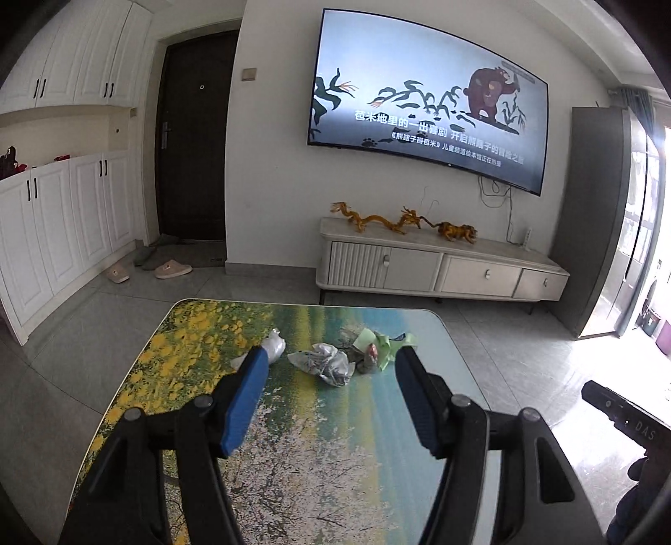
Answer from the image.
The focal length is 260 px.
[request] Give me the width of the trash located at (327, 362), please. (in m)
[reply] About 0.049 m
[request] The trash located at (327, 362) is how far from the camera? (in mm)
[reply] About 346 mm
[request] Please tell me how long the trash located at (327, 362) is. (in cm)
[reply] About 8.1 cm
